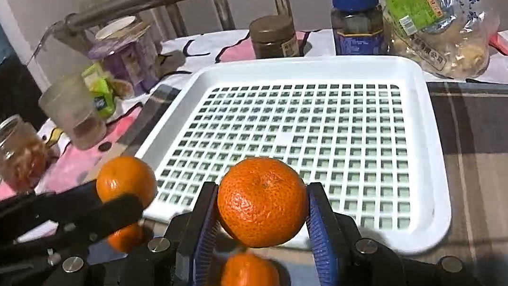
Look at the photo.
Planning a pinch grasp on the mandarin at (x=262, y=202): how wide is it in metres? 0.034m.
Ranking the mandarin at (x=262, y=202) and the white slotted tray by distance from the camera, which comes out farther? The white slotted tray.
